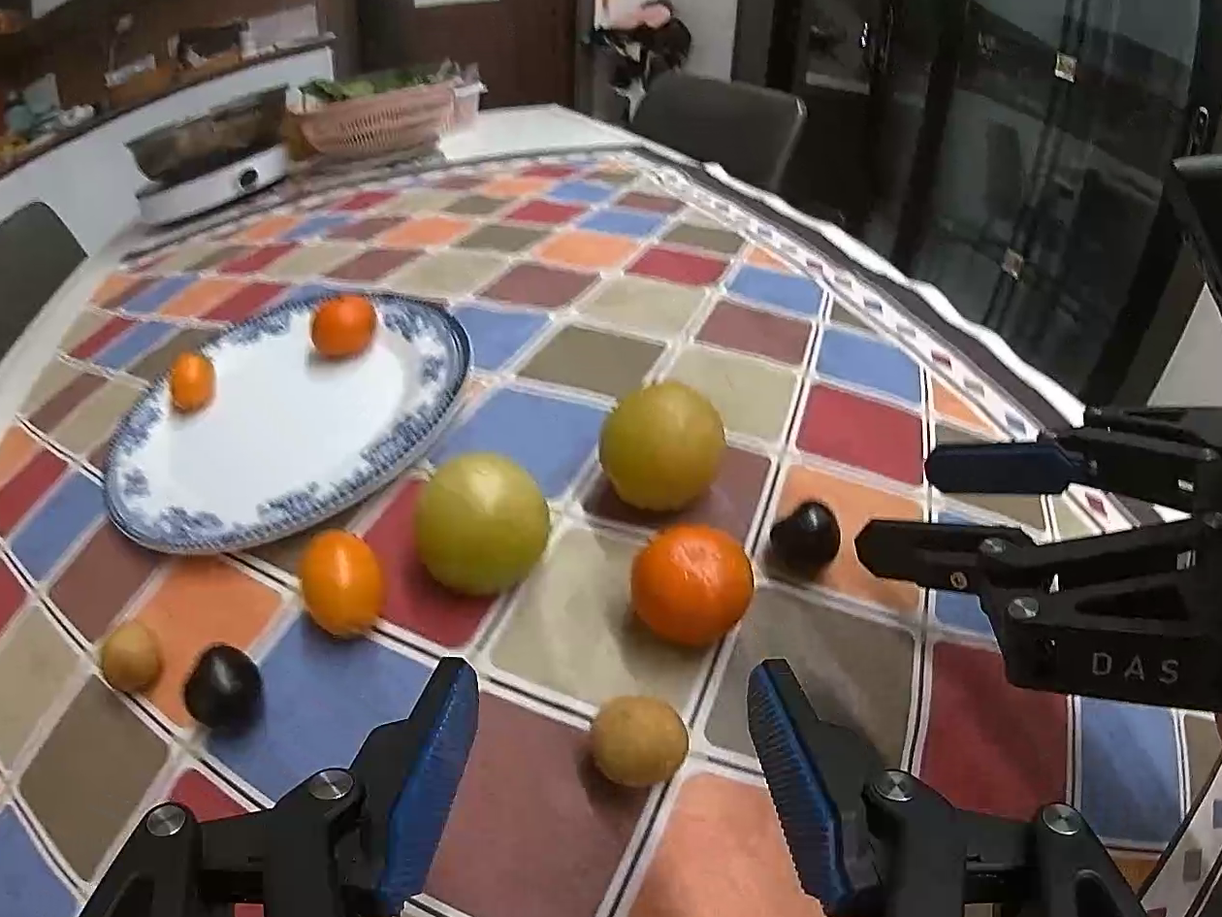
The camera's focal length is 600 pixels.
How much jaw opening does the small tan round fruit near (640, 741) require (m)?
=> 0.028 m
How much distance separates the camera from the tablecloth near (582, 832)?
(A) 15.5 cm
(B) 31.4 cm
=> A
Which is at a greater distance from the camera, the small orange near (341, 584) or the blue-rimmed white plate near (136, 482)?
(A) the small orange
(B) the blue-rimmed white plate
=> B
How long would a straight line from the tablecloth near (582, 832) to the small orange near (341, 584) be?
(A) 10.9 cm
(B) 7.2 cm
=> A
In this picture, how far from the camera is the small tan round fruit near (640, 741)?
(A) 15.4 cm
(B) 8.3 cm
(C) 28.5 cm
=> A
